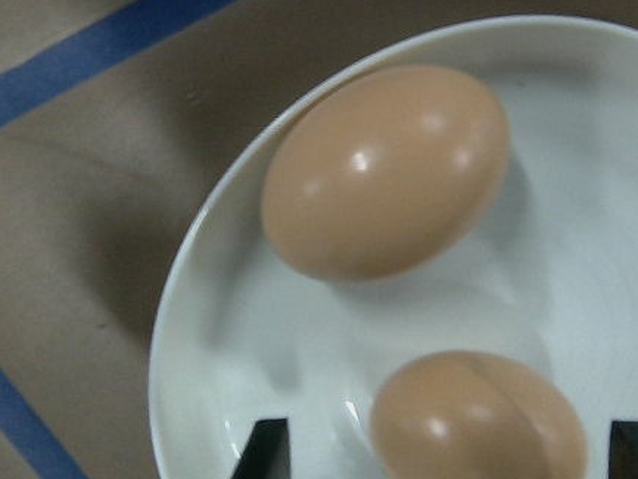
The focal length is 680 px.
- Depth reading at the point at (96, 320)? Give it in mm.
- Roughly 178 mm
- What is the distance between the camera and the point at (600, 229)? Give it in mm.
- Roughly 179 mm
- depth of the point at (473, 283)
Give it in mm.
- Roughly 181 mm
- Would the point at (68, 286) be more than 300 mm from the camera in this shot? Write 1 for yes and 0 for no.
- 0
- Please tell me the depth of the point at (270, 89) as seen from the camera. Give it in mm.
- Roughly 166 mm
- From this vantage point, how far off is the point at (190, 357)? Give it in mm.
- Roughly 171 mm
